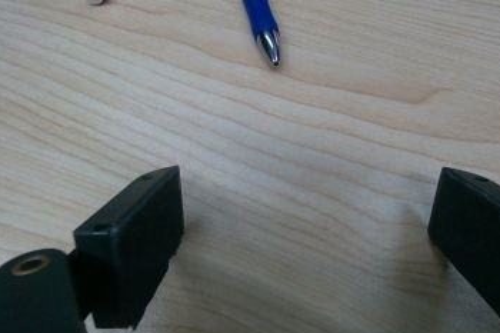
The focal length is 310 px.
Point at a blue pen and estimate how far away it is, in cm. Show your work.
Location: (266, 33)
Endpoints: (253, 35), (278, 28)
Size in pixels = sqrt((278 - 253)^2 + (35 - 28)^2) = 26 px
Real size: about 1.1 cm
Depth = focal length * real size / size in pixels = 310 * 1.1 / 26 = 13.1 cm
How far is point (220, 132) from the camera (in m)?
0.119
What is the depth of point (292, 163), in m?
0.112
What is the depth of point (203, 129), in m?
0.120
